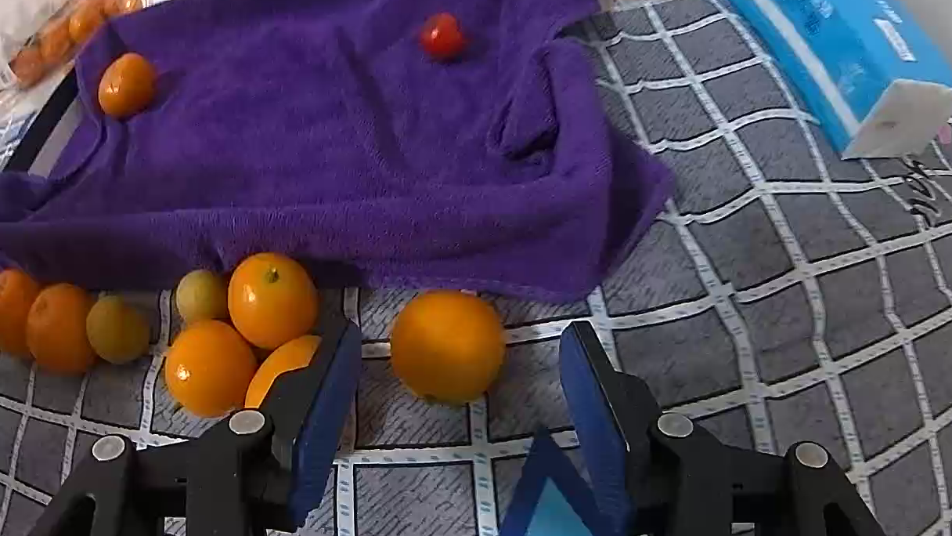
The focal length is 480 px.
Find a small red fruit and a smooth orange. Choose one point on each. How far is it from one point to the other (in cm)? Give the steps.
Small red fruit: pixel (442, 41), depth ≈ 22.6 cm
Smooth orange: pixel (447, 341), depth ≈ 12.6 cm
Offset across the image ≈ 11.6 cm
Depth offset = 22.6 - 12.6 = 10.0 cm
Straight-line distance = √(offset across the image² + depth offset²) = √(11.6² + 10.0²) = 15.3 cm
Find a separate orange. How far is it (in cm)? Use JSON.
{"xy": [273, 298], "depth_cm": 13.9}
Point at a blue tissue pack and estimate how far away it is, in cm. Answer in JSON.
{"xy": [838, 48], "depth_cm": 15.7}
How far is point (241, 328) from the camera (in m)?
0.141
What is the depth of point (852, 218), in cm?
15.0
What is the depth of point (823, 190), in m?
0.161
